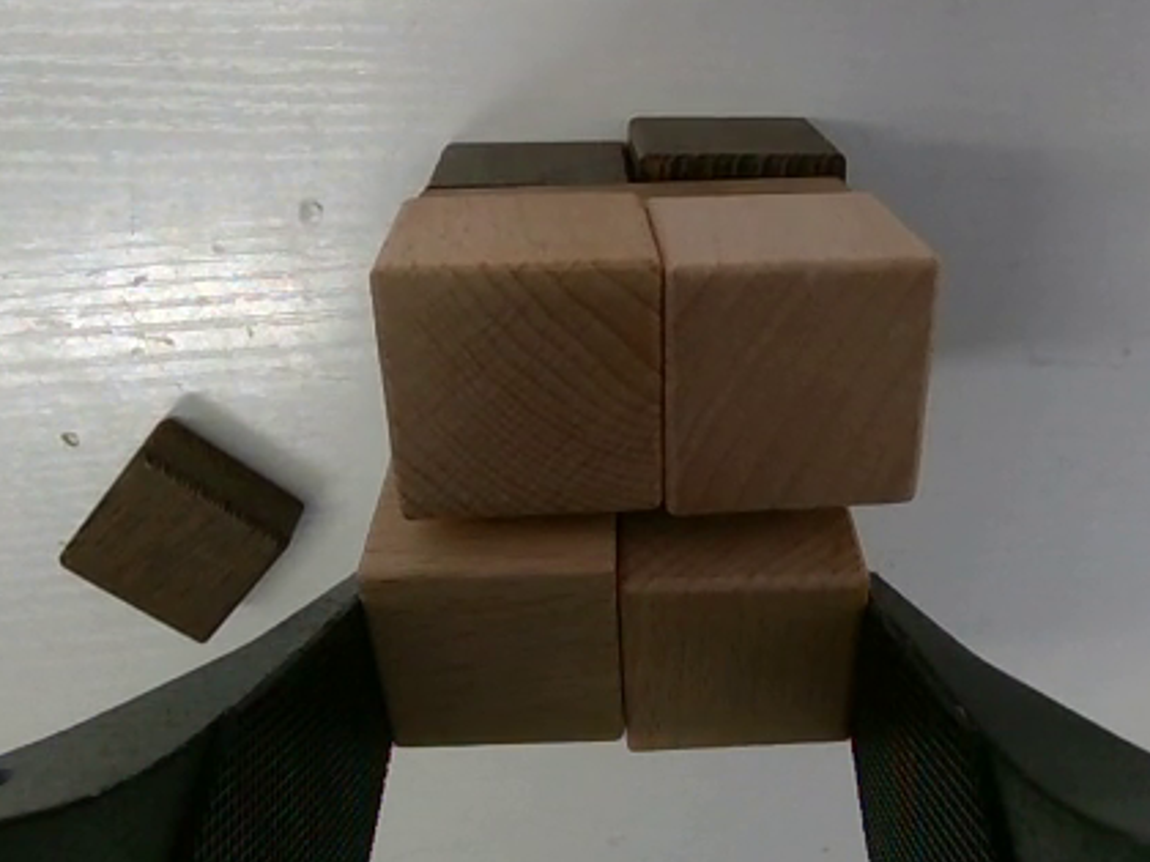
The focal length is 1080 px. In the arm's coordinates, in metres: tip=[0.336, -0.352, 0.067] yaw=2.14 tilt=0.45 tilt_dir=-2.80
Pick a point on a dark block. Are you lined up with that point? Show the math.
Dark block: pixel (666, 146)
Spot straight below the gripper: (624, 579)
Gap right in the image ≈ 0.008 m
Gap up in the image ≈ 0.054 m
Image right, in the arm's axes = (cos(yaw), sin(yaw)) = (cos(2.14), sin(2.14)) = (-0.539, 0.842)
Image up, in the arm's axes = (-sin(yaw), cos(yaw)) = (-0.842, -0.539)
Move = gap right × image right + gap up × image up = 0.008 × (-0.539, 0.842) + 0.054 × (-0.842, -0.539) = (-0.050, -0.022) m
New position = tip + move = (0.336, -0.352) + (-0.050, -0.022) = (0.286, -0.374) m
Distance to move = √((-0.050)² + (-0.022)²) = 0.055 m
Lined up (within 0.02 m)? 0.055 ≥ 0.02, so no
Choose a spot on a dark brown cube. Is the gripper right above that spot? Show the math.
Dark brown cube: pixel (193, 526)
Spot straight below the gripper: (624, 579)
Gap right in the image ≈ -0.073 m
Gap up in the image ≈ -0.012 m, after correcting for the viewing angle (in raw pixels, the point is above the landing spot)
Image right, in the arm's axes = (cos(yaw), sin(yaw)) = (cos(2.14), sin(2.14)) = (-0.539, 0.842)
Image up, in the arm's axes = (-sin(yaw), cos(yaw)) = (-0.842, -0.539)
Move = gap right × image right + gap up × image up = -0.073 × (-0.539, 0.842) + (-0.012) × (-0.842, -0.539) = (0.049, -0.055) m
New position = tip + move = (0.336, -0.352) + (0.049, -0.055) = (0.385, -0.407) m
Distance to move = √(0.049² + (-0.055)²) = 0.074 m
Lined up (within 0.02 m)? 0.074 ≥ 0.02, so no
